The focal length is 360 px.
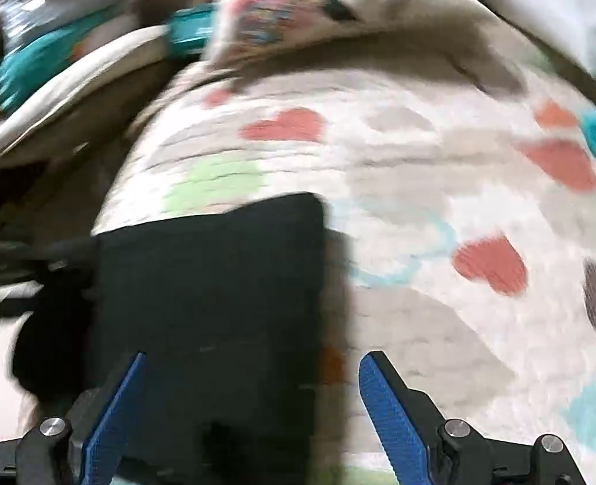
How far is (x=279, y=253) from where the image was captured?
21.6 cm

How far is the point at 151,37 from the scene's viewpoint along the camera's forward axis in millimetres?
466

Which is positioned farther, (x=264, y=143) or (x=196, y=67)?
(x=196, y=67)

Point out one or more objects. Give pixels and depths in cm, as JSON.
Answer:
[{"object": "pants", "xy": [212, 330], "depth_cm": 18.8}]

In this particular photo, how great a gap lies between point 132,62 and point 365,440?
0.568 m

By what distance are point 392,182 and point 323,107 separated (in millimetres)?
148

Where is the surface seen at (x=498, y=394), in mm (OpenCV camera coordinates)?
(130, 92, 184)

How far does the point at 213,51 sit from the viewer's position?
407mm

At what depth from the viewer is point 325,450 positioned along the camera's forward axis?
17.4cm

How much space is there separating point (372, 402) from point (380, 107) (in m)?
0.364

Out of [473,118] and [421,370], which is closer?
[421,370]

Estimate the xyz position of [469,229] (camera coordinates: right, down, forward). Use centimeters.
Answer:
(14.2, -1.1, 27.1)

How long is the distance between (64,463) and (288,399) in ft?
0.408

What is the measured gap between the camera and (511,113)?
366 mm

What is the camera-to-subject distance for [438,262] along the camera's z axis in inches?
10.04

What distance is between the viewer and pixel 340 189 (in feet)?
1.030

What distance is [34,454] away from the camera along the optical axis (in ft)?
0.171

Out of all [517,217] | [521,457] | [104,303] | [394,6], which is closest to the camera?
[521,457]
